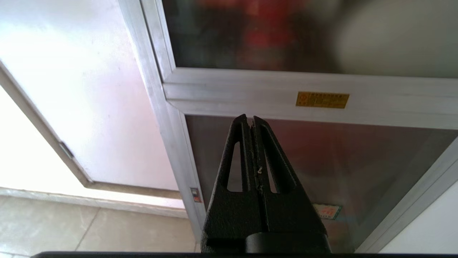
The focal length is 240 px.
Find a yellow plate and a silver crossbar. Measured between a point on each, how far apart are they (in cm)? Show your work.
Yellow plate: pixel (322, 100), depth ≈ 42.4 cm
Silver crossbar: pixel (286, 92), depth ≈ 42.8 cm
Gap across the image ≈ 6.5 cm
Depth gap = 42.8 - 42.4 = 0.4 cm
Total distance = sqrt(gap across the image^2 + depth gap^2) = sqrt(6.5^2 + 0.4^2) = 6.5 cm
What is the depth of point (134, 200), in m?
1.241
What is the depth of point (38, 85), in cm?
81.6
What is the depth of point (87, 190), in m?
1.241
